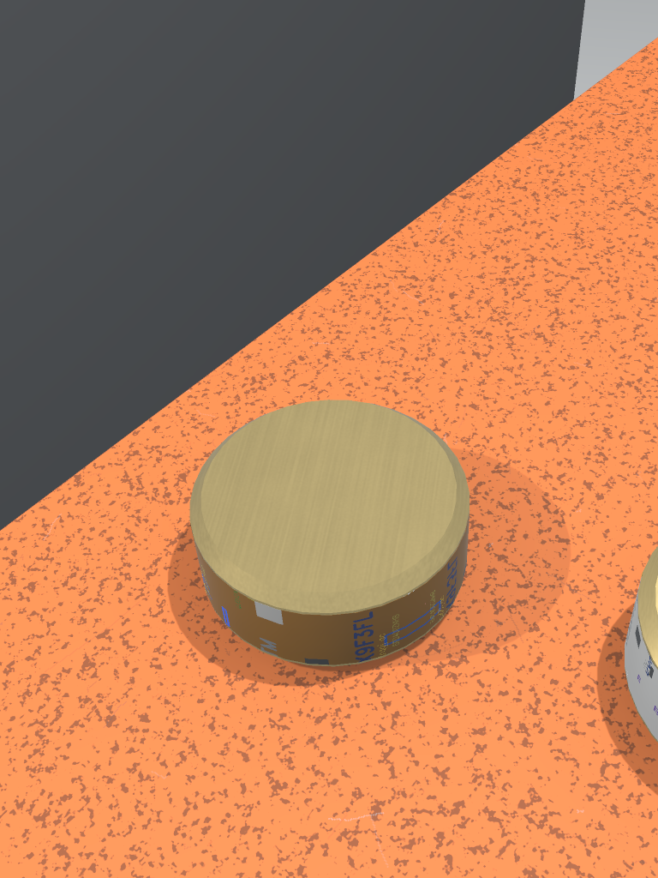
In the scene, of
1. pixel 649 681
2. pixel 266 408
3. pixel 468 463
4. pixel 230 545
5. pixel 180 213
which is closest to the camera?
pixel 649 681

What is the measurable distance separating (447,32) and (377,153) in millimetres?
114

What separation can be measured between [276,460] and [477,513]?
7.3cm

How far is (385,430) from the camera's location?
0.346 m

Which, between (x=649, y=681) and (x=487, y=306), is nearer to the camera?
(x=649, y=681)

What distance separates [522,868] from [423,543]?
8.9cm

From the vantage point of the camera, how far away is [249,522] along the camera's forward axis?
322 mm

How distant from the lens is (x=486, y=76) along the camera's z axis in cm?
97.2

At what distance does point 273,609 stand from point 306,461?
0.052 metres

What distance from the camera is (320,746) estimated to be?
0.309 m

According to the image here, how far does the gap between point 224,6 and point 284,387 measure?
0.385 m

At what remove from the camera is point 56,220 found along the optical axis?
672 mm

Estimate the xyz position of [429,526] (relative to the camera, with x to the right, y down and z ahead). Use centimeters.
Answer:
(2.9, 2.5, 31.8)

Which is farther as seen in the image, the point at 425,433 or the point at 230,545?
the point at 425,433

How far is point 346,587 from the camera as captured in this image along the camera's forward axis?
0.998 feet

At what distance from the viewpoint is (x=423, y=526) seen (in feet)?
1.043

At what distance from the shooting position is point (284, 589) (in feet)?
1.001

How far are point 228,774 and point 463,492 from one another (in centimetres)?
10.6

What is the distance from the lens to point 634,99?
0.546 meters

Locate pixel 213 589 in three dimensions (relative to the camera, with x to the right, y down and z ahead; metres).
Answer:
(-0.034, 0.045, 0.326)

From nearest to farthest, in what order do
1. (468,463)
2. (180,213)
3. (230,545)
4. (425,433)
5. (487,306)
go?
(230,545) < (425,433) < (468,463) < (487,306) < (180,213)

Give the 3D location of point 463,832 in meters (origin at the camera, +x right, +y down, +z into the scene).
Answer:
(0.036, 0.104, 0.290)

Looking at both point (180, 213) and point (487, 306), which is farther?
point (180, 213)
